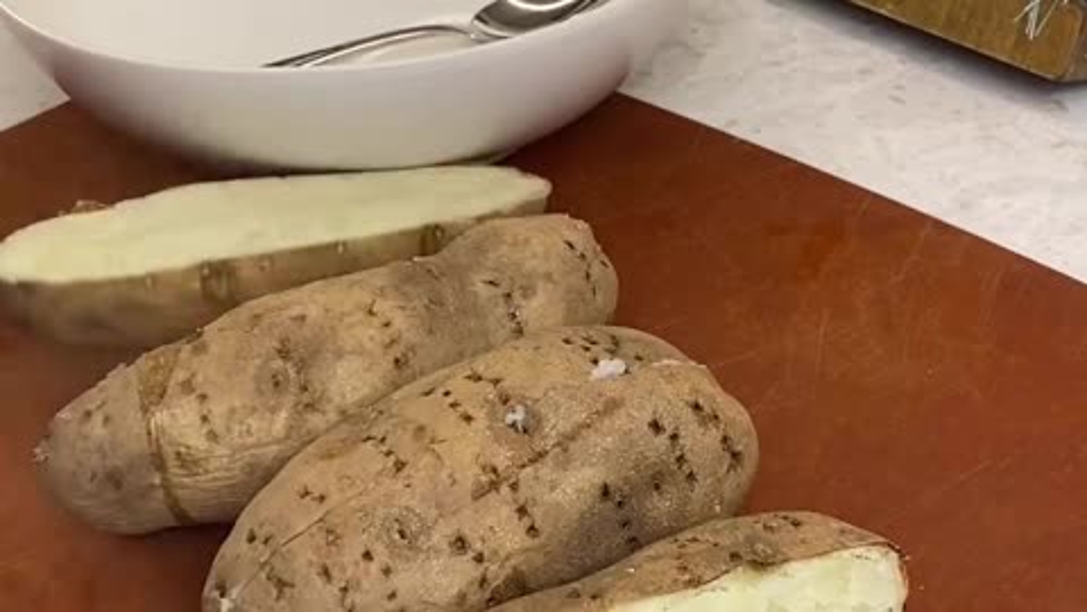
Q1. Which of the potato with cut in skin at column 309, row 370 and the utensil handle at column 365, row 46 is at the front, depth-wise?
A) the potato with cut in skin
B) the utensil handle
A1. A) the potato with cut in skin

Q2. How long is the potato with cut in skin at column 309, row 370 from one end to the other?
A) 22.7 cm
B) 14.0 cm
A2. B) 14.0 cm

